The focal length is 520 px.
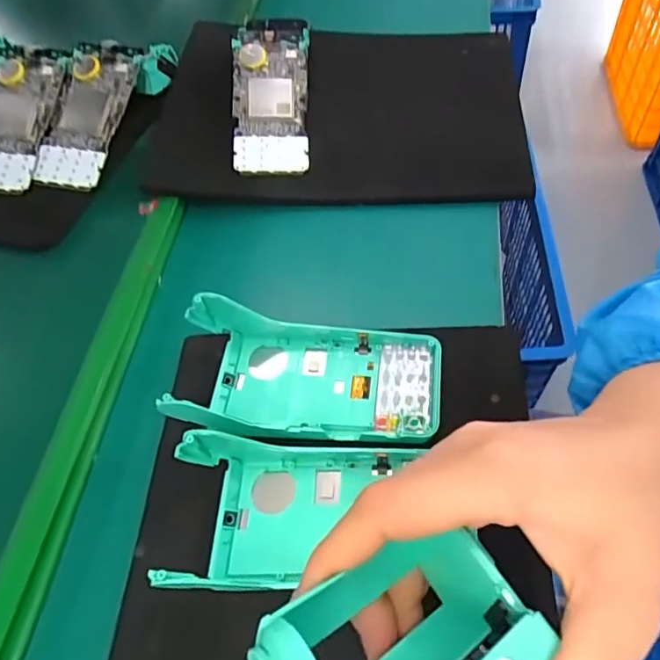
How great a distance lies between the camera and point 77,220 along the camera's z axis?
1.571 ft

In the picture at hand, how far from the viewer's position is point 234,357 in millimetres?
389

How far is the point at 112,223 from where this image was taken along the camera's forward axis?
1.571 feet

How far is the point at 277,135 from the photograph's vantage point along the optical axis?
47.6 centimetres

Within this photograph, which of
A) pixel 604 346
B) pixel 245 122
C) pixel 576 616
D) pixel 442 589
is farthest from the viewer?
pixel 245 122

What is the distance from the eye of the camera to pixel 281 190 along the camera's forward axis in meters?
0.465

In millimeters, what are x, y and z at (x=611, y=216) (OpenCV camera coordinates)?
(892, -358, 1510)

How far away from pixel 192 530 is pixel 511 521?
0.241 meters

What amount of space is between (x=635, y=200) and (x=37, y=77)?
1609 millimetres

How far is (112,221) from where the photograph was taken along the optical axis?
47.8 centimetres

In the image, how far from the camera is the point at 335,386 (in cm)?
36.6

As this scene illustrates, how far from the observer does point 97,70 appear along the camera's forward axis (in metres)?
0.496

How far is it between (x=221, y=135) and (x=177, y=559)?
1.132ft

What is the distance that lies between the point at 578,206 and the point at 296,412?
1.391 m

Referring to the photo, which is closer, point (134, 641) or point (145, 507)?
point (134, 641)

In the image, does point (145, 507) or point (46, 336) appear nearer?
point (145, 507)

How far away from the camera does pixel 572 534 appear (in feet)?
0.537

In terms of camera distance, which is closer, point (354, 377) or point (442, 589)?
point (442, 589)

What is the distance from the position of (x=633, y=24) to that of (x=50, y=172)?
1.564 meters

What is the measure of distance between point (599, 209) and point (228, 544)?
153.2 cm

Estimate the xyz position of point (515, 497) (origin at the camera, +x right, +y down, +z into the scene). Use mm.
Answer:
(62, 55, 167)

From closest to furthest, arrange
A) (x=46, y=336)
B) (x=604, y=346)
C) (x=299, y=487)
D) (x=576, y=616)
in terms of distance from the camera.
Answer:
1. (x=576, y=616)
2. (x=604, y=346)
3. (x=299, y=487)
4. (x=46, y=336)

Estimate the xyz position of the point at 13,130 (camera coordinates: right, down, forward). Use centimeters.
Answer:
(-27.3, -17.8, 49.5)
